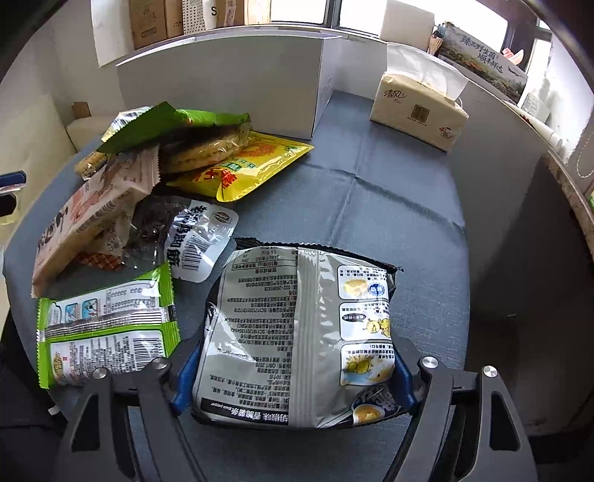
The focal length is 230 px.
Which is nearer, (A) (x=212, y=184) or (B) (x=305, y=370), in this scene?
(B) (x=305, y=370)

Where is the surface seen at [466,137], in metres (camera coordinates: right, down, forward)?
(0.347, -0.239, 0.309)

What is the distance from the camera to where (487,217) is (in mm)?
415

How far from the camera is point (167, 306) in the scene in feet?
0.395

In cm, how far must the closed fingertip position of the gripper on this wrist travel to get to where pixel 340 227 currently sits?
7.8

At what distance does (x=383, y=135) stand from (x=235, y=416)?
32.5 cm

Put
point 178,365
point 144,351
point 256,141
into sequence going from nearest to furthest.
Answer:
point 178,365, point 144,351, point 256,141

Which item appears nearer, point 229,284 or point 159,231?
point 229,284

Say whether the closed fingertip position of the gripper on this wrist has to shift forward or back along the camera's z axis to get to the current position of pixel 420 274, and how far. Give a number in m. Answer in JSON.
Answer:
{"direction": "forward", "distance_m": 0.024}

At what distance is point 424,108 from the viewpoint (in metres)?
0.225

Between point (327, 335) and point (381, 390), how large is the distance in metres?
0.032

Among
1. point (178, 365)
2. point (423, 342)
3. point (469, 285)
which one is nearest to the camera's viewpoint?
point (178, 365)

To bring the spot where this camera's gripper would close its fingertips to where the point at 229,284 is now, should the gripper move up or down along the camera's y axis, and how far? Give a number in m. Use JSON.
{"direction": "up", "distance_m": 0.023}

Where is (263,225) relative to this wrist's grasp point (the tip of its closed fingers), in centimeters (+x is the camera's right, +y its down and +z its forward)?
(-2.3, -6.0, 3.6)

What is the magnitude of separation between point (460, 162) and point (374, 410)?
0.507m

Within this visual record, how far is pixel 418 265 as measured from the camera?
157 millimetres

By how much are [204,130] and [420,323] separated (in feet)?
0.761

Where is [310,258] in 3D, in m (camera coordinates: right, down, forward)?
(0.008, 0.001, 0.101)

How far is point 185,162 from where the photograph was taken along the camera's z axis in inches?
6.34

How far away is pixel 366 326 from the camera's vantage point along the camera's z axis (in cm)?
8.4

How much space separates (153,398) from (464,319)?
0.646 feet

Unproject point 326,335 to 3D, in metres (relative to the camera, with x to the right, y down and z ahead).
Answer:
(0.013, 0.030, 0.082)

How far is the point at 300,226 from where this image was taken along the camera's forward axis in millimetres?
167

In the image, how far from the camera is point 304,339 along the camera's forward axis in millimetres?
83

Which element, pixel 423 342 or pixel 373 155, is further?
pixel 373 155

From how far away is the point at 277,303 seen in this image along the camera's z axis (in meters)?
0.094

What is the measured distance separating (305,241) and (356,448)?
5.56 inches
